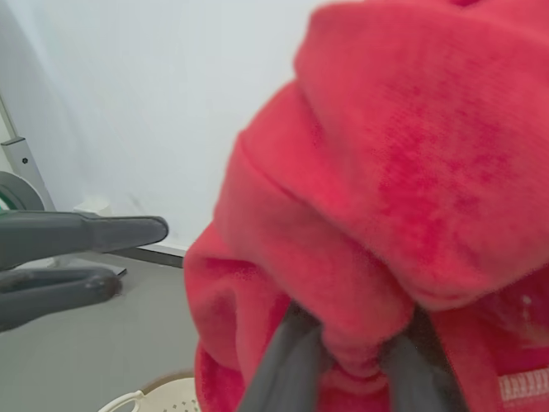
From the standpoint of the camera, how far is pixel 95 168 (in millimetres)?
1106

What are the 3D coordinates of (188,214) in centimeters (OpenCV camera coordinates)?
(-19.8, 2.1, 101.0)

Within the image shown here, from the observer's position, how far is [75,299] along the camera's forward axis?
149 millimetres

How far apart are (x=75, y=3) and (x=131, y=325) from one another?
0.671 metres

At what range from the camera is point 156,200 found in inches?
41.14

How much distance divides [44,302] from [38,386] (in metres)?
0.832

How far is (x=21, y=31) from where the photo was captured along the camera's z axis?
1.016m

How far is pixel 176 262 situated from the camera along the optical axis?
110.4 centimetres

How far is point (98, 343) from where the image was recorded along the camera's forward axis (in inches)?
35.72

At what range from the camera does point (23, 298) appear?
144 mm

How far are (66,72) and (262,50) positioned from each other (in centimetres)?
51.4

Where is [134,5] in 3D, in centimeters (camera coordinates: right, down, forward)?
(-25.7, -37.3, 82.5)

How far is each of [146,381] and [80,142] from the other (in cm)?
61.0

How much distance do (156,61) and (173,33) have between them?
0.247ft

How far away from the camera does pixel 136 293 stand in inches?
41.31

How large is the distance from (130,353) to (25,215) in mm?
753

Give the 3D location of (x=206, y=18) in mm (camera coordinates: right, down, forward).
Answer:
(-116, -328, 756)

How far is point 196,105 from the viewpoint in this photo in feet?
2.802
